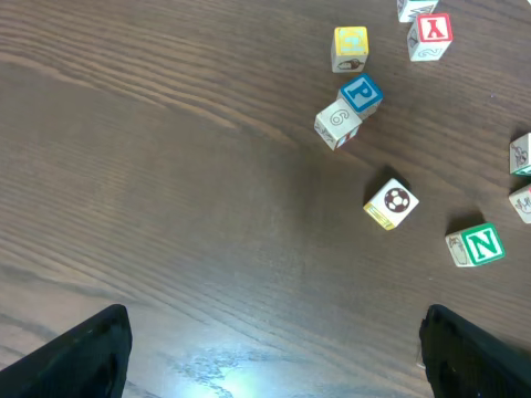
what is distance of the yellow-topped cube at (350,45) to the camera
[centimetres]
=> 33.5 cm
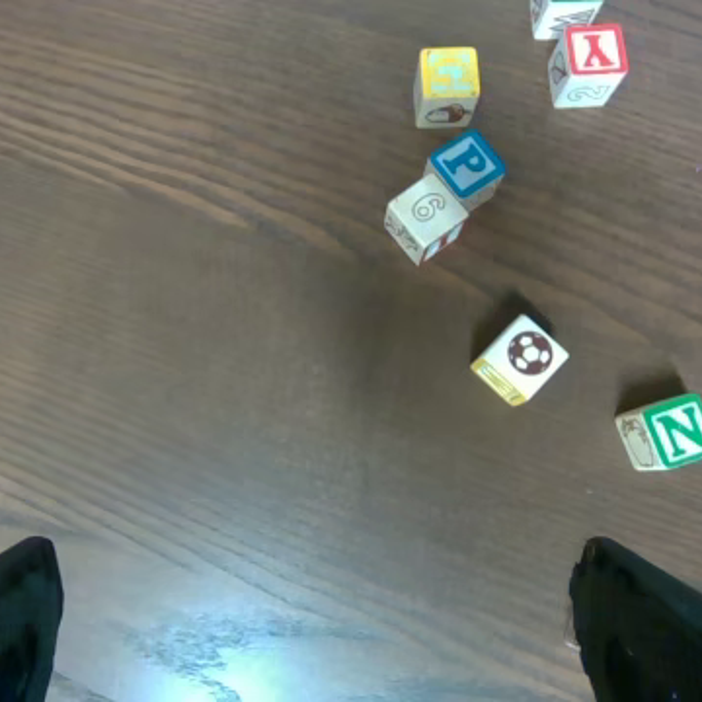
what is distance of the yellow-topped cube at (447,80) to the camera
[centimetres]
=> 33.5 cm
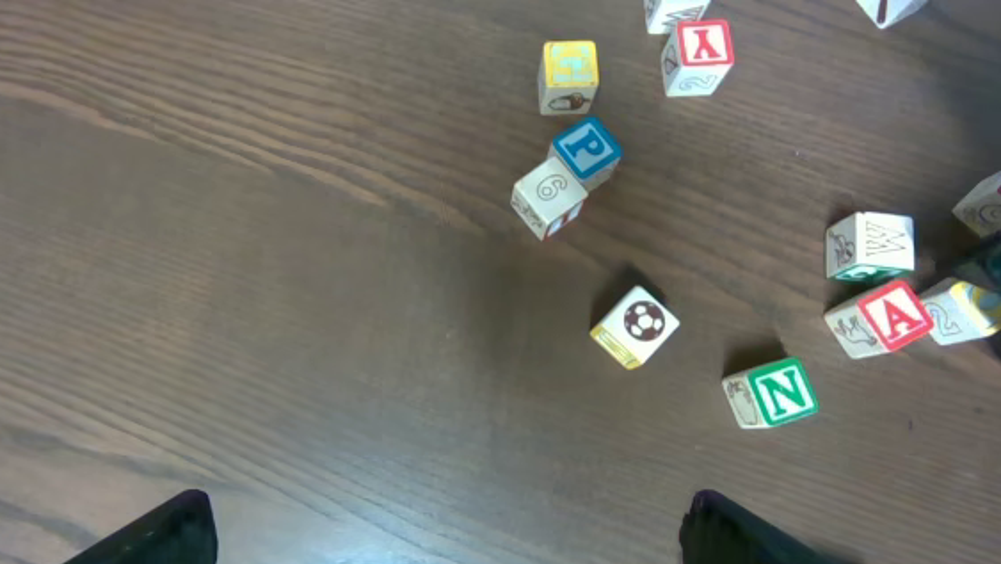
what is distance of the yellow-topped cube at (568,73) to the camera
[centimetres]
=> 33.4 cm
